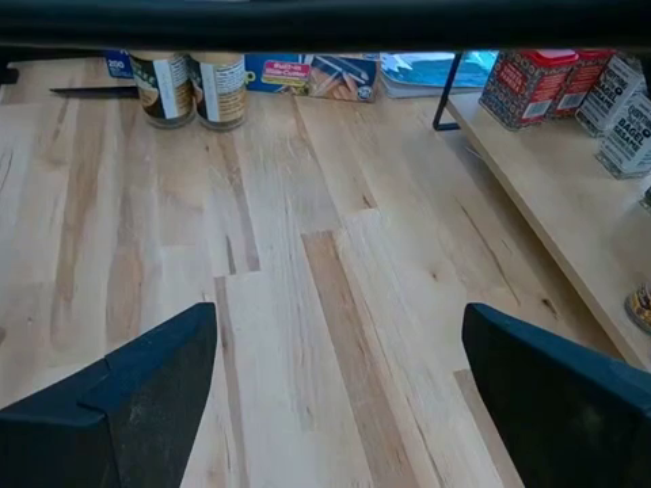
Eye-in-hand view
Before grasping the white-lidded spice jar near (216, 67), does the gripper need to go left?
yes
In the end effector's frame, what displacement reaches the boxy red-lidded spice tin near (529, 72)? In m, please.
0.215 meters to the right, 0.066 meters up, 0.371 meters forward
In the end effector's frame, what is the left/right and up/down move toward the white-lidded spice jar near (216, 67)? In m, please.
0.099 meters to the left, 0.071 meters up
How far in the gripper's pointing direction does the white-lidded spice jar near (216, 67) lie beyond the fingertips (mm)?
around 388 millimeters
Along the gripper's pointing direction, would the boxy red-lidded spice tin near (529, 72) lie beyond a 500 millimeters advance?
no
